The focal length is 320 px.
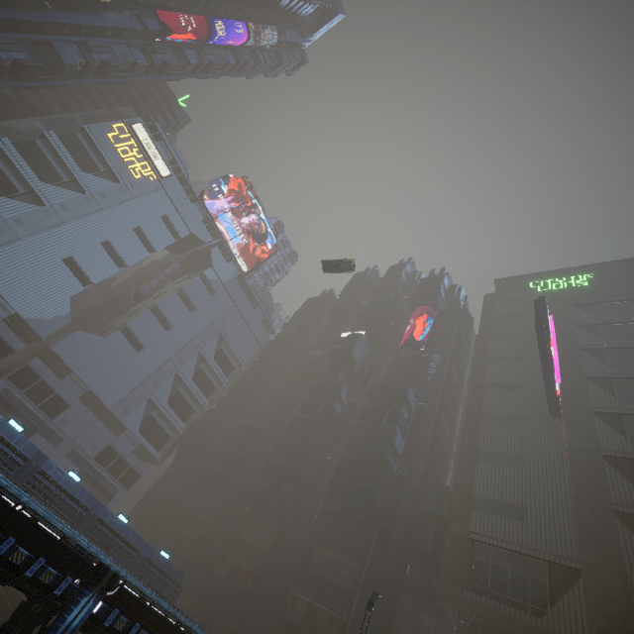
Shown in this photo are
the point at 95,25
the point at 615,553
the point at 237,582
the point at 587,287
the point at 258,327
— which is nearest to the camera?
the point at 615,553

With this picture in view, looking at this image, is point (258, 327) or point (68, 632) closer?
point (68, 632)

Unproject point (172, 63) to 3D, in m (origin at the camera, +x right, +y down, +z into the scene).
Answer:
(-26.29, -46.16, 57.81)

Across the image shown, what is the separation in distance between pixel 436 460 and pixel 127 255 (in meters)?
58.2

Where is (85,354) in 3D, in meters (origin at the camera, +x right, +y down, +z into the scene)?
(-34.02, 5.46, 46.62)

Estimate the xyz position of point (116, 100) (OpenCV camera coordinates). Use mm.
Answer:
(-42952, -46346, 67875)

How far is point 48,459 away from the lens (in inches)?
905

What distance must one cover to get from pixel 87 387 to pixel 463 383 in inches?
2623

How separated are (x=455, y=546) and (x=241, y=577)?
2519cm

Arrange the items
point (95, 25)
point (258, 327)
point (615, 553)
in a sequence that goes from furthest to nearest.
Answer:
point (258, 327) > point (95, 25) > point (615, 553)

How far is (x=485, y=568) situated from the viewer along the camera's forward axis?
100 feet

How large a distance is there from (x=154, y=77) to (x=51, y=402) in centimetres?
5862

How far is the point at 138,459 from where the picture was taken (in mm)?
50906

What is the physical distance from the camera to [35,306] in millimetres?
42719

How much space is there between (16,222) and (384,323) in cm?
6454

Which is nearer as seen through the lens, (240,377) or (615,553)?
(615,553)

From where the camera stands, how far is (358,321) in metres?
75.4

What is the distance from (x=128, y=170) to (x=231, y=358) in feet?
128

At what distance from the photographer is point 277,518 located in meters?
41.2

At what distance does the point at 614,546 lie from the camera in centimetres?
2766

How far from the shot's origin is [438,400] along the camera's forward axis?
170 ft

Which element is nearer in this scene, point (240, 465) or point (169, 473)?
point (240, 465)

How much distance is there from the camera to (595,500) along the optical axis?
30.8 meters
